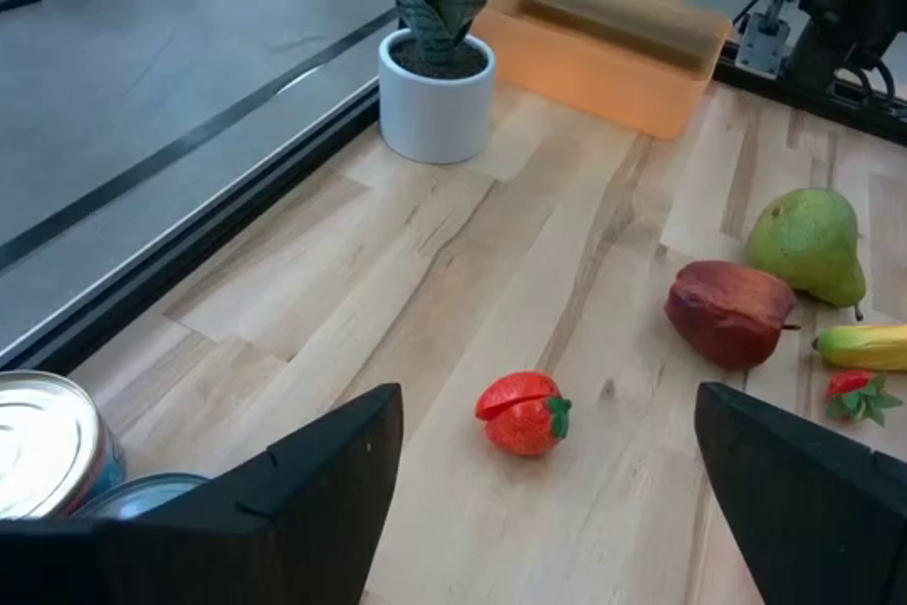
### If you cropped rows off the top of the photo one at a time, which of the green pear at (803, 237) or the strawberry at (859, 400) would disappear first?
the green pear

### Suppose the lens faces north horizontally: is the green pear at (803, 237) more to the west or east of the image centre?
east

### If the photo is cropped starting at the lower edge, would the green pear at (803, 237) be removed before the strawberry at (859, 400)?
no

### If I poke the green pear at (803, 237) on its right side, will it slide toward the centre of the photo?
yes

